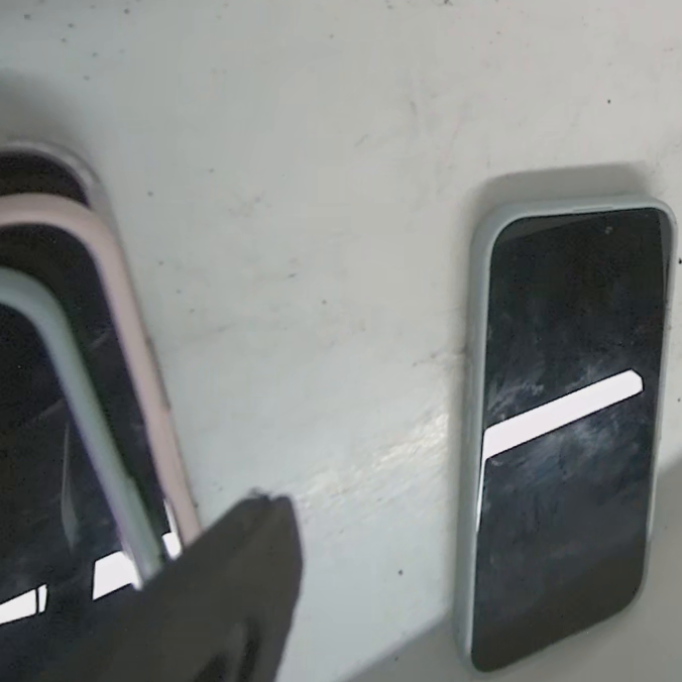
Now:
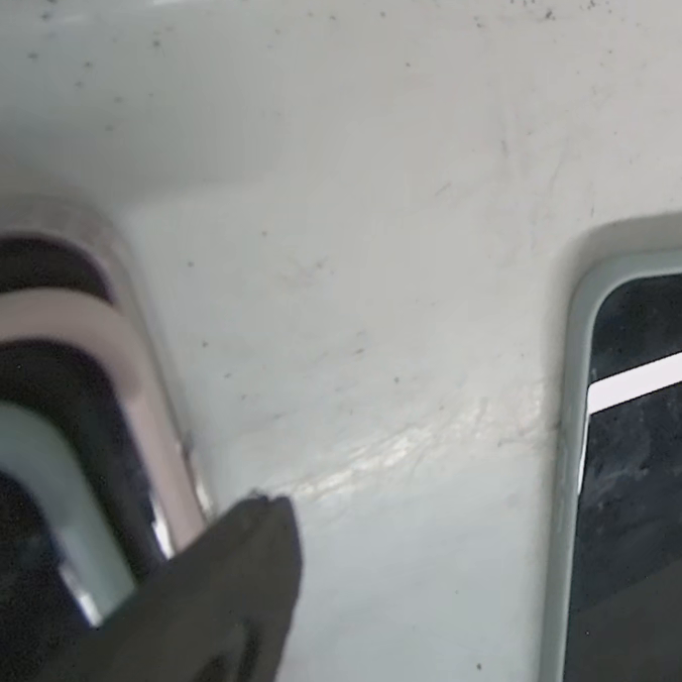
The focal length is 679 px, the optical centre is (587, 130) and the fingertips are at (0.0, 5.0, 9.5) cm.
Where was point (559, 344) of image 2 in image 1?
[464, 277]
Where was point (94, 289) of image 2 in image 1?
[78, 198]
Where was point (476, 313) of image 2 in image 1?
[392, 247]
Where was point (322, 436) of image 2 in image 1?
[259, 348]
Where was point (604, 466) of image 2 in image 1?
[505, 381]
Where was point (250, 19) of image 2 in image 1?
out of view
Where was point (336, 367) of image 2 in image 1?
[272, 289]
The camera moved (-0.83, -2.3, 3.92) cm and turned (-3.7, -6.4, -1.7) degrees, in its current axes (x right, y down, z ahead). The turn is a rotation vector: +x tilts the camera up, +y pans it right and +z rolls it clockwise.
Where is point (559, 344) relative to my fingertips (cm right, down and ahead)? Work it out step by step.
Match in image 1: (464, 277)
Lens distortion: small
With the camera's turn undone = (464, 277) rotated by (3.7, 6.4, 1.7) degrees = (539, 227)
Disparity in y = 227 - 344 = -117 px
Pixels from centre = 227 - 130 = 97 px
Depth = (focal length * move down - pixels from centre * move ahead) / disparity = (679 * (-2.3) - 97 * 3.92) / (-117) = (-1561.7 - 380.24) / (-117) = -1941.94 / (-117) = 16.6 cm
Right of the camera ≈ -0.7 cm
Down from the camera ≈ 4.9 cm
Offset = (right, down, depth) - fingertips = (-0.7, 4.9, 16.6) - (0.0, 5.0, 9.5) = (-0.7, -0.1, 7.1) cm
Would the fingertips close on that exact spot? no
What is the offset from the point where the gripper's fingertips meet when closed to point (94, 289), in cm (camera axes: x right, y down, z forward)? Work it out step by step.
Match in image 1: (78, 198)
Lens distortion: small
With the camera's turn undone = (78, 198) rotated by (3.7, 6.4, 1.7) degrees = (188, 138)
Disparity in y = 138 - 289 = -151 px
Pixels from centre = 138 - 130 = 8 px
Depth = (focal length * move down - pixels from centre * move ahead) / disparity = (679 * (-2.3) - 8 * 3.92) / (-151) = (-1561.7 - 31.36) / (-151) = -1593.06 / (-151) = 10.6 cm
Right of the camera ≈ -7.8 cm
Down from the camera ≈ 2.3 cm
Offset = (right, down, depth) - fingertips = (-7.8, 2.3, 10.6) - (0.0, 5.0, 9.5) = (-7.8, -2.7, 1.1) cm
Would the fingertips close on that exact spot? no
